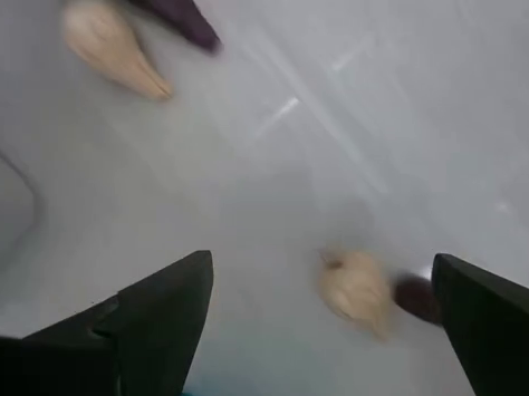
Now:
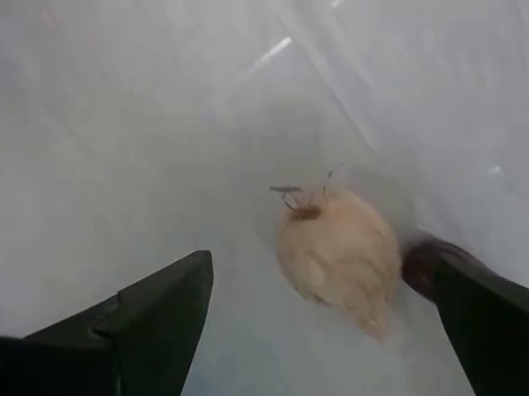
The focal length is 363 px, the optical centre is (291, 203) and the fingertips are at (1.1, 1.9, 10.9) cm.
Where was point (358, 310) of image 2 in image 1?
[368, 320]
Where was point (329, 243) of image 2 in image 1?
[349, 281]
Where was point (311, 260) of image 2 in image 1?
[339, 291]
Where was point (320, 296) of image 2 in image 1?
[347, 313]
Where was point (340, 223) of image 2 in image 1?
[354, 270]
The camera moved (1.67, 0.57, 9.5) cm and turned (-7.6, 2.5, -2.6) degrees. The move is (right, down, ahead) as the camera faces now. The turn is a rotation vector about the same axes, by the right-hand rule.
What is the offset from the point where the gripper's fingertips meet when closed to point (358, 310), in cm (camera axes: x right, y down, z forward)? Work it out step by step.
In image 1: (368, 320)
Lens distortion: small
Corrected for the turn = (368, 320) rotated by (7.6, -2.5, 2.6) degrees = (345, 271)
Shift in y = 271 - 310 = -39 px
Pixels from centre = 271 - 203 = 68 px
Depth = (focal length · move down - pixels from centre · move ahead) / shift = (363 · 0.57 - 68 · 9.5) / (-39) = (206.91 - 646) / (-39) = -439.09 / (-39) = 11.3 cm
Right of the camera = (x - centre x) · depth / focal length = (358 - 291) · 11.3 / 363 = 2.1 cm
Down from the camera = (y - centre y) · depth / focal length = (310 - 203) · 11.3 / 363 = 3.3 cm
Offset = (right, down, depth) - fingertips = (2.1, 3.3, 11.3) - (1.1, 1.9, 10.9) = (1.0, 1.4, 0.4) cm
If I closed now, would that point be between the fingertips? maybe
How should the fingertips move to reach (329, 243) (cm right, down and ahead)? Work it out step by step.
In image 1: (349, 281)
Lens distortion: small
Corrected for the turn = (349, 281) rotated by (7.6, -2.5, 2.6) degrees = (329, 234)
Shift in y = 234 - 243 = -9 px, too small to triangulate
Depth by eye ≈ 11.3 cm
Right of the camera = (x - centre x) · depth / focal length = (329 - 291) · 11.3 / 363 = 1.2 cm
Down from the camera = (y - centre y) · depth / focal length = (243 - 203) · 11.3 / 363 = 1.2 cm
Offset = (right, down, depth) - fingertips = (1.2, 1.2, 11.3) - (1.1, 1.9, 10.9) = (0.1, -0.7, 0.4) cm
If I closed now, would that point be between the fingertips? maybe
